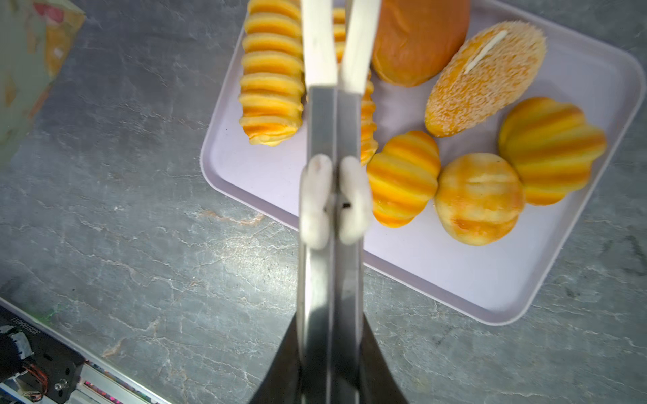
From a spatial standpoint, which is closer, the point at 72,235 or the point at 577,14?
the point at 577,14

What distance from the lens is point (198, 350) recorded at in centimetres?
29.5

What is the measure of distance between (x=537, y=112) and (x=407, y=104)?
0.109m

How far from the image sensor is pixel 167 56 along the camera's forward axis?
10.66 inches

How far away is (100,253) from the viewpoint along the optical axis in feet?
0.993

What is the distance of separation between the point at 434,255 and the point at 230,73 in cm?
29.3

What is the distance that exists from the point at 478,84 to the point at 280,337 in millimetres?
322

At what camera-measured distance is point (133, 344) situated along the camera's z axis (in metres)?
0.307

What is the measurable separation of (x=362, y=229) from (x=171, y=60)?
32.7 centimetres

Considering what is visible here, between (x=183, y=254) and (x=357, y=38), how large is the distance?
0.312m

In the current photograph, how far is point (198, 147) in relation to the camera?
0.900 feet

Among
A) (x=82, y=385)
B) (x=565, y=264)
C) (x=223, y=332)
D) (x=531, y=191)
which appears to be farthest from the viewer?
(x=82, y=385)

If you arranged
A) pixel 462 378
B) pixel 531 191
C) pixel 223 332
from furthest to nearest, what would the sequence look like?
pixel 223 332 → pixel 462 378 → pixel 531 191

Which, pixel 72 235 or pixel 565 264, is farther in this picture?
pixel 72 235

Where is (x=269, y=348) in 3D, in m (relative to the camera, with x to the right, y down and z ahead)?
(-0.072, 0.180, 0.282)

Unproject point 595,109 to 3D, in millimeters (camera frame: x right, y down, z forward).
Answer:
(259, -76, 218)

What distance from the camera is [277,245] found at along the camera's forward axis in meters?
0.271

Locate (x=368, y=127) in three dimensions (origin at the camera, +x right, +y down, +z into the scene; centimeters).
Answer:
(3.9, -6.0, 21.6)

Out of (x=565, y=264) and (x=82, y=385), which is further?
(x=82, y=385)

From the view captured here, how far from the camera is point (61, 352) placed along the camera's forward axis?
31.6cm

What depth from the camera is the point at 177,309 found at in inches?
11.59

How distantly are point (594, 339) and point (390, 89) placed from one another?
12.81 inches

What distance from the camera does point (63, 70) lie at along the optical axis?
0.290 m
